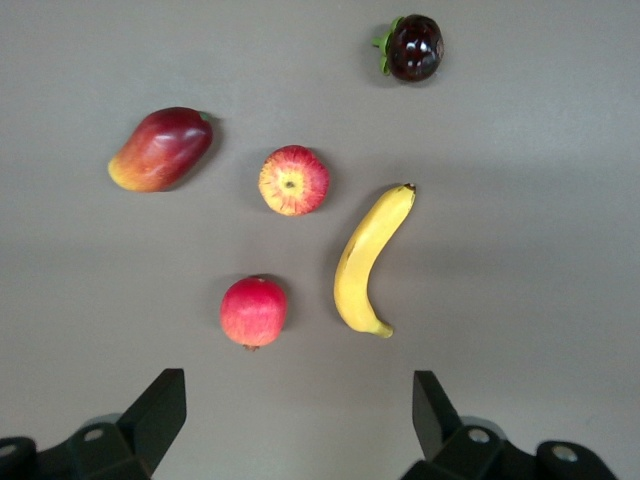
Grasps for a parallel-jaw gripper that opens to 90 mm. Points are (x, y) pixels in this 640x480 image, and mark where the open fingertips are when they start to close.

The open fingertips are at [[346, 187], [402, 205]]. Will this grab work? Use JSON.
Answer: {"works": false, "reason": "finger_hits_object"}

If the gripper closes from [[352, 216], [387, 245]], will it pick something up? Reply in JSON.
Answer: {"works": true}

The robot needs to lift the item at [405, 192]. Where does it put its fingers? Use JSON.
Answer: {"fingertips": [[329, 258], [379, 262]]}

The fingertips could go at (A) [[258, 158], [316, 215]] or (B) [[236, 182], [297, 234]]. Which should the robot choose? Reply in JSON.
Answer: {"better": "A", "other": "slips"}

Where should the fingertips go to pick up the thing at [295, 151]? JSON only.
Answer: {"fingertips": [[263, 151], [326, 207]]}

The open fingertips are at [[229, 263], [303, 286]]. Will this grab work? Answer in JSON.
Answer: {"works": false, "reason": "slips"}

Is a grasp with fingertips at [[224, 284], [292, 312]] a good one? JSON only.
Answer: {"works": true}

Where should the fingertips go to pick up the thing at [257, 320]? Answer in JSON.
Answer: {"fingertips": [[218, 293], [289, 323]]}

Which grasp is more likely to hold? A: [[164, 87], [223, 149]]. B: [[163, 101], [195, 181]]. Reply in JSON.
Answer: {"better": "B", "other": "slips"}

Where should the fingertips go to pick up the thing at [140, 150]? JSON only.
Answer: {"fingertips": [[134, 122], [194, 180]]}

